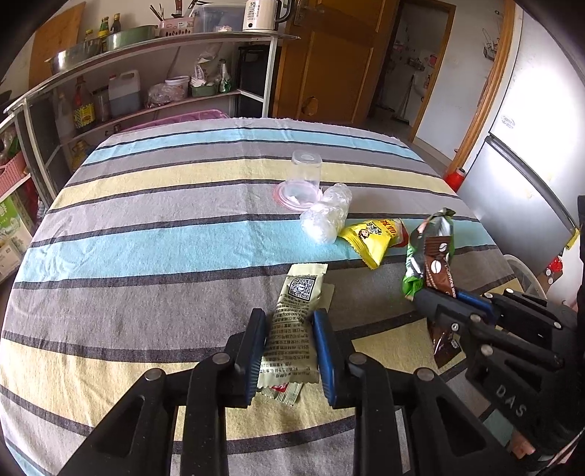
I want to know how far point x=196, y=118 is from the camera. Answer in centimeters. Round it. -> It's 84cm away.
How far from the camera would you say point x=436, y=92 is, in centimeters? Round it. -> 171cm or so.
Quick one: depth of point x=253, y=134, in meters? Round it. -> I'd say 0.30m.
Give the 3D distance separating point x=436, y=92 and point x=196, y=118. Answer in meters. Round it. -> They're about 2.39m apart.
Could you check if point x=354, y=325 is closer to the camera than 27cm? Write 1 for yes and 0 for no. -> 1
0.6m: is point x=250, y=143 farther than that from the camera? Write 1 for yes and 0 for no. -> 0
